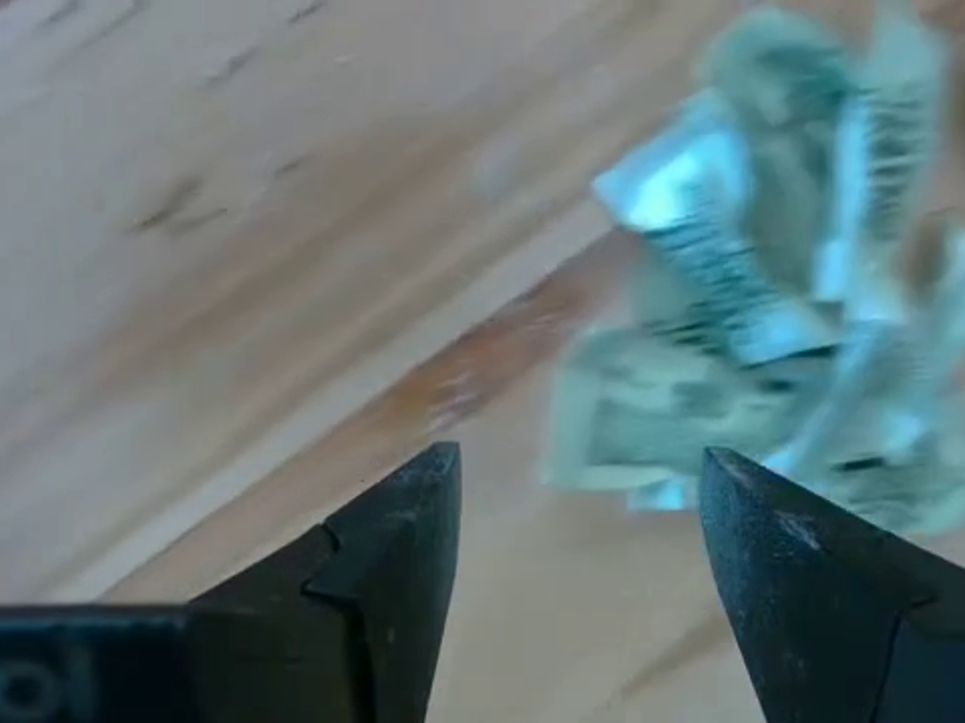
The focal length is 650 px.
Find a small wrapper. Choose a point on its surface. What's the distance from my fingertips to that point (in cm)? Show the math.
Where the fingertips would meet: pixel (590, 481), depth ≈ 11.0 cm
Small wrapper: pixel (674, 191), depth ≈ 13.2 cm
Forward = object depth - fingertip depth = 13.2 - 11.0 = 2.2 cm
Right of the fingertips ≈ 1.9 cm
Down from the fingertips ≈ -5.5 cm
Total distance = sqrt(forward^2 + right^2 + down^2) = sqrt(2.2^2 + 1.9^2 + (-5.5)^2) = 6.2 cm
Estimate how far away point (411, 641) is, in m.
0.082
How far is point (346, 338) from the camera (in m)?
0.130
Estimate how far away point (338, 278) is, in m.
0.127
